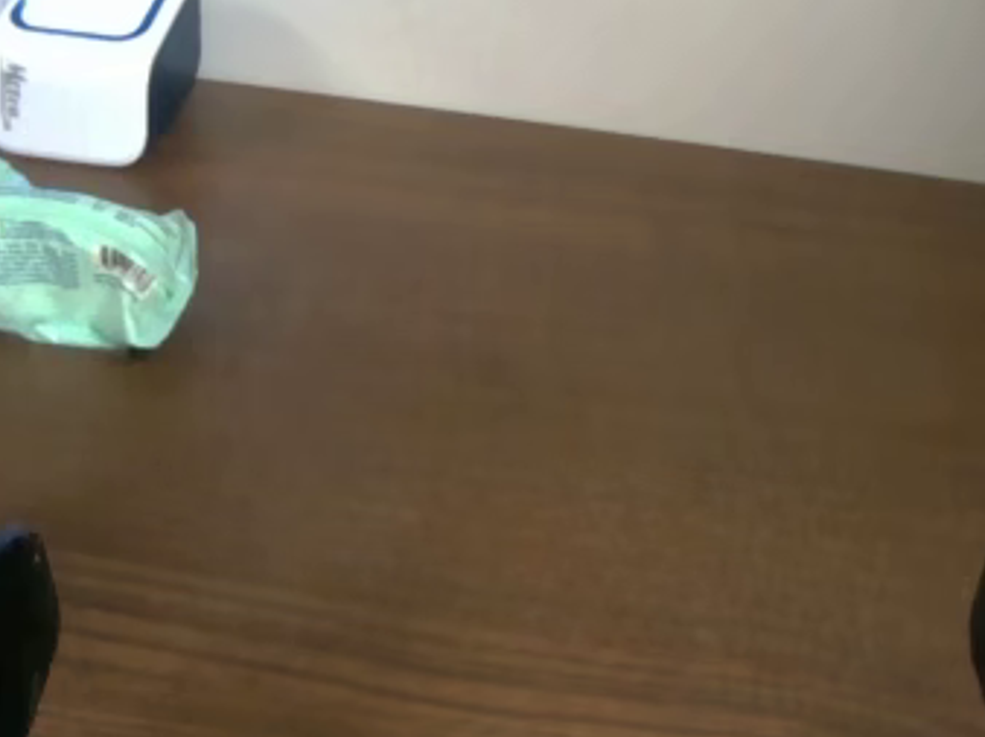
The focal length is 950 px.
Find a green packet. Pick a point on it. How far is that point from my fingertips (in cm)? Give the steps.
Where the fingertips would meet: at (508, 582), depth ≈ 9.5 cm
Green packet: at (48, 266), depth ≈ 35.4 cm
Ahead = object depth − fingertip depth = 35.4 − 9.5 = 25.9 cm
Right of the fingertips ≈ -17.3 cm
Down from the fingertips ≈ -2.3 cm
Total distance = √(ahead² + right² + down²) = √(25.9² + (-17.3)² + (-2.3)²) = 31.2 cm
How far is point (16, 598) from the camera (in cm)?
8.8
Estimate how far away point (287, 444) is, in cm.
34.5
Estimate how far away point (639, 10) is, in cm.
58.6
